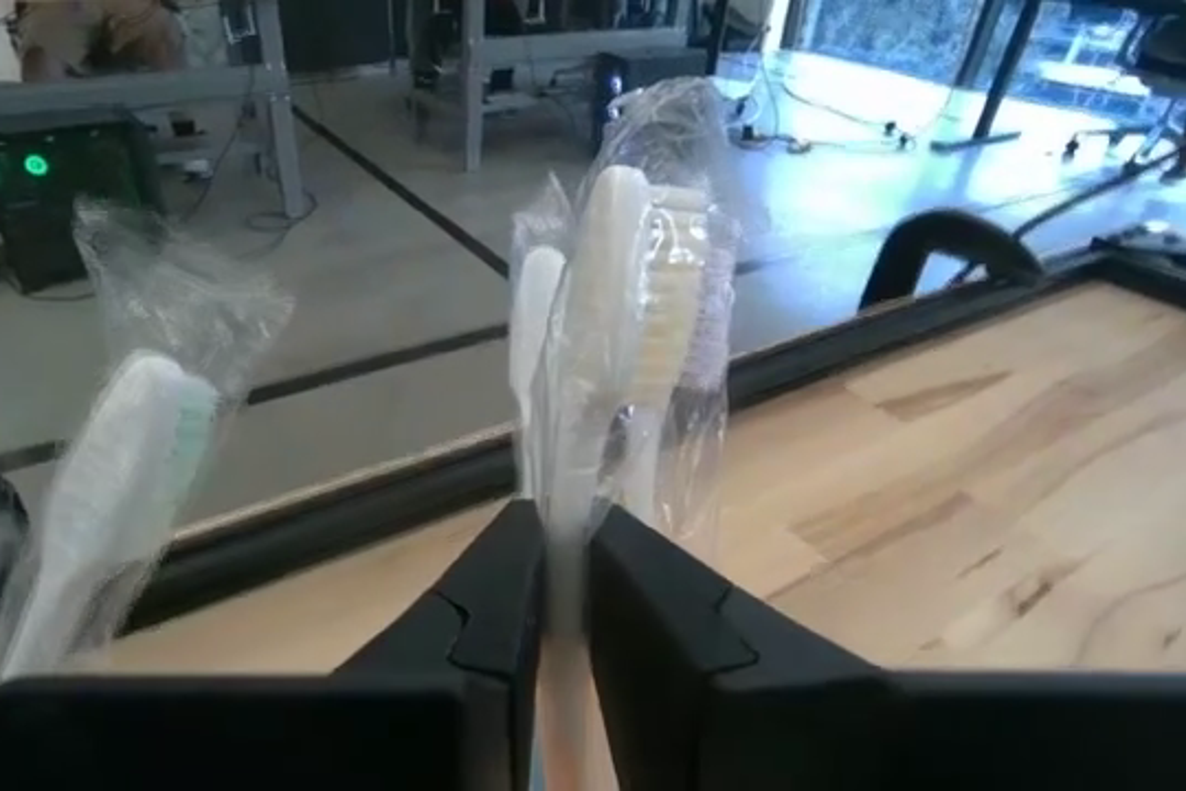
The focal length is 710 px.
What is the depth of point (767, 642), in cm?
6.3
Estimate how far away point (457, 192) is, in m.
3.184
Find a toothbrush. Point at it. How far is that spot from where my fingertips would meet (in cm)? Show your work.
Where the fingertips would meet: at (564, 526), depth ≈ 11.0 cm
Toothbrush: at (126, 475), depth ≈ 8.8 cm
Forward = object depth - fingertip depth = 8.8 - 11.0 = -2.2 cm
Right of the fingertips ≈ -5.6 cm
Down from the fingertips ≈ -1.0 cm
Straight-line distance = √(forward² + right² + down²) = √((-2.2)² + (-5.6)² + (-1.0)²) = 6.1 cm
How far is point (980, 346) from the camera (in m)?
0.437
